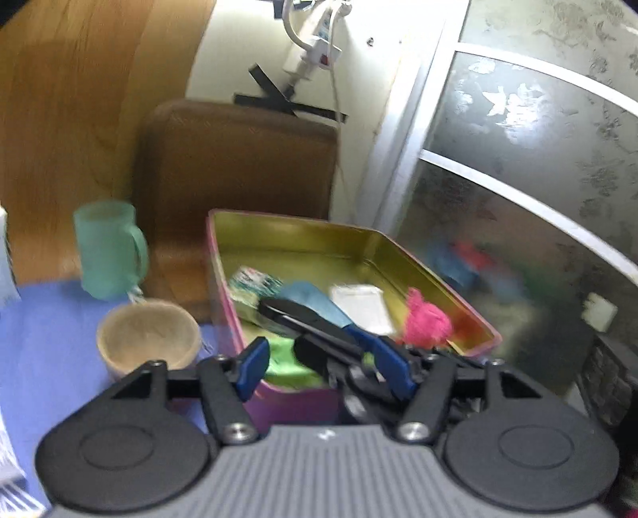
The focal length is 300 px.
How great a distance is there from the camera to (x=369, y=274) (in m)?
0.51

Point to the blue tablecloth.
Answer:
(48, 339)

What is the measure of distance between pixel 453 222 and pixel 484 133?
18.7cm

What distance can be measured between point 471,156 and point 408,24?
1.058 ft

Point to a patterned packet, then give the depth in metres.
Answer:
(255, 281), 0.357 metres

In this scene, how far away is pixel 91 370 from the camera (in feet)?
0.63

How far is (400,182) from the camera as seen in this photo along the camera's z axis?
591 mm

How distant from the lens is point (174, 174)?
338 mm

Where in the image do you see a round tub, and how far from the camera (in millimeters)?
(150, 339), 195 millimeters

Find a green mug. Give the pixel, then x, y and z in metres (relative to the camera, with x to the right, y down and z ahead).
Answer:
(108,251), at (-0.238, -0.021, 0.258)

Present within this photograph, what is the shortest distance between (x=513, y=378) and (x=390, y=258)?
1.344ft

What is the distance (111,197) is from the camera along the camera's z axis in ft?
1.04

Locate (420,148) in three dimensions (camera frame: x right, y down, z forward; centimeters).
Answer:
(19.4, -24.9, 54.2)

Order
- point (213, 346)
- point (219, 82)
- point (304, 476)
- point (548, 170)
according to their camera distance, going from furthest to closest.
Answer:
point (548, 170) > point (219, 82) > point (213, 346) > point (304, 476)

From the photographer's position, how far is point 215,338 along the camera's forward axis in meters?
0.29

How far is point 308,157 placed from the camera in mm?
463

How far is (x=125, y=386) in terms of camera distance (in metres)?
0.07

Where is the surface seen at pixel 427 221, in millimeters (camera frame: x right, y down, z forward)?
(205, -100, 568)

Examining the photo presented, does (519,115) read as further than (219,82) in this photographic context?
Yes

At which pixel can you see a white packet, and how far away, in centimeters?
[361,305], 37.1 centimeters

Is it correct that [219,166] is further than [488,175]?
No

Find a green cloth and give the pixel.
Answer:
(285, 361)

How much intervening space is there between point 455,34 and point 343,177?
1.358 ft
